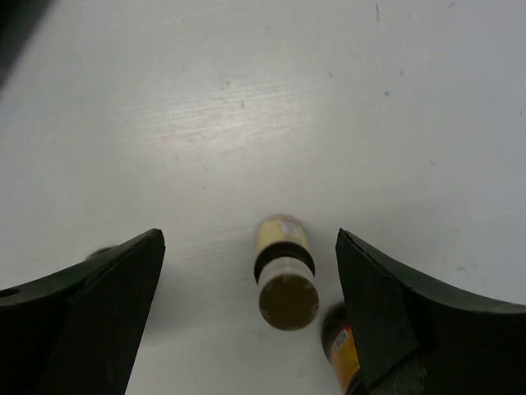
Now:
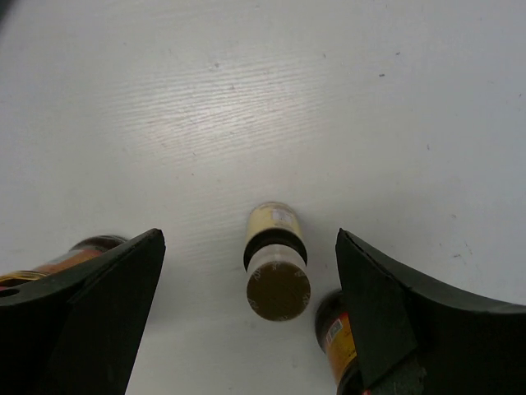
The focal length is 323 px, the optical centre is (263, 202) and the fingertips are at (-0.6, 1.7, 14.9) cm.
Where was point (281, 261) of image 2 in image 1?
[291, 273]
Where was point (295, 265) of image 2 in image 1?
[304, 277]
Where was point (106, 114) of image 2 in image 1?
[121, 130]
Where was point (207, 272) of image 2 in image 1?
[216, 282]
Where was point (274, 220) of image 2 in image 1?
[282, 233]
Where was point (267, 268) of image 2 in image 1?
[278, 280]
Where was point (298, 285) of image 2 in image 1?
[307, 296]
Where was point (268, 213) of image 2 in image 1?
[276, 226]
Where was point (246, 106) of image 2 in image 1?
[255, 122]
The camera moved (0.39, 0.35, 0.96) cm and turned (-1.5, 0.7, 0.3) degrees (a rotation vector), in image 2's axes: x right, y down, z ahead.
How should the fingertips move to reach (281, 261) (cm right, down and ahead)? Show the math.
In image 1: (291, 273)
Lens distortion: small
Without the rotation = (291, 273) rotated by (1.5, -0.7, -0.3) degrees = (287, 264)
Shift in x = 287 - 281 = 6 px, too small to triangulate
Depth: about 15.6 cm
Right of the camera = (x - centre x) * depth / focal length = (281 - 263) * 15.6 / 323 = 0.9 cm
Down from the camera = (y - centre y) * depth / focal length = (261 - 202) * 15.6 / 323 = 2.8 cm
From the fingertips = (right, down, depth) - fingertips = (0.9, 2.8, 15.6) - (-0.6, 1.7, 14.9) = (1.5, 1.1, 0.7) cm
Between the fingers? maybe
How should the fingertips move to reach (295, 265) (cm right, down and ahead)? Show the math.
In image 1: (304, 277)
Lens distortion: small
Without the rotation = (304, 277) rotated by (1.5, -0.7, -0.3) degrees = (300, 268)
Shift in x = 300 - 295 = 5 px, too small to triangulate
Depth: about 15.6 cm
Right of the camera = (x - centre x) * depth / focal length = (295 - 263) * 15.6 / 323 = 1.5 cm
Down from the camera = (y - centre y) * depth / focal length = (265 - 202) * 15.6 / 323 = 3.0 cm
From the fingertips = (right, down, depth) - fingertips = (1.5, 3.0, 15.6) - (-0.6, 1.7, 14.9) = (2.1, 1.3, 0.7) cm
Between the fingers? maybe
